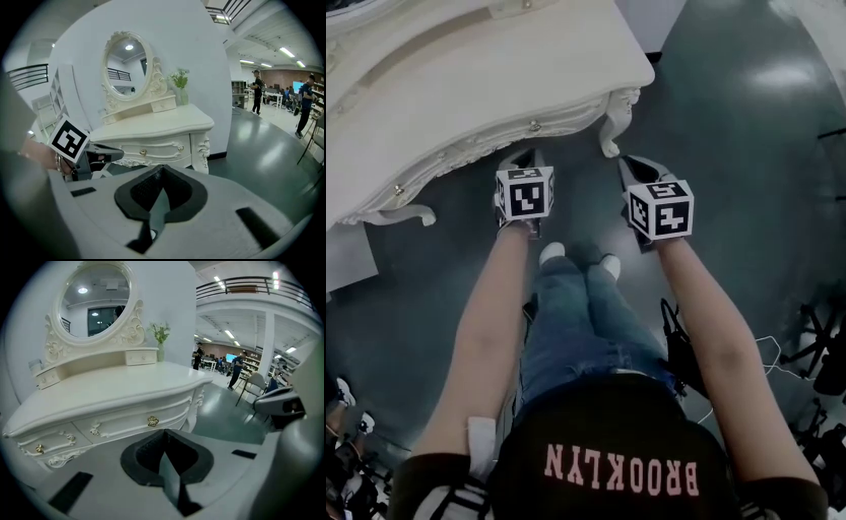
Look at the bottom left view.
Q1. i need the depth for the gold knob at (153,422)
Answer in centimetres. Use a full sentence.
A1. The z-distance from the camera to the gold knob at (153,422) is 20.0 cm.

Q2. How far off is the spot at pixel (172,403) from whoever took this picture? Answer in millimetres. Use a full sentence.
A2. The spot at pixel (172,403) lies at roughly 209 mm from the camera.

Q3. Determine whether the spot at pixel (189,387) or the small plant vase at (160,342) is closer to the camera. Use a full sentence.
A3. Depth-wise, of the spot at pixel (189,387) and the small plant vase at (160,342), the nearer is the spot at pixel (189,387).

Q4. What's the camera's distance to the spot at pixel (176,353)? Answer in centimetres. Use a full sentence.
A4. Seen from the camera, the spot at pixel (176,353) lies at a depth of 65.3 cm.

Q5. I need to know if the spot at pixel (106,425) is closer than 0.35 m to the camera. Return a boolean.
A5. True

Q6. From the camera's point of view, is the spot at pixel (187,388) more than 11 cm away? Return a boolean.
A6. True

